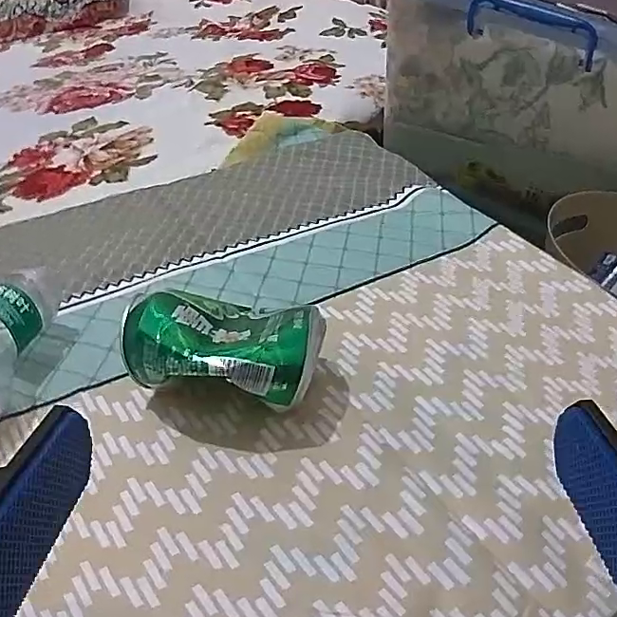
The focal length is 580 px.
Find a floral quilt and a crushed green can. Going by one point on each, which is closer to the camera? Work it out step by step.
Floral quilt: at (1, 132), depth: about 80.3 cm
Crushed green can: at (176, 334), depth: about 28.7 cm
Comparison: 28.7 < 80.3
Answer: crushed green can
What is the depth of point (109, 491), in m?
0.264
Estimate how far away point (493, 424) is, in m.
0.323
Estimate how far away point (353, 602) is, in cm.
22.9
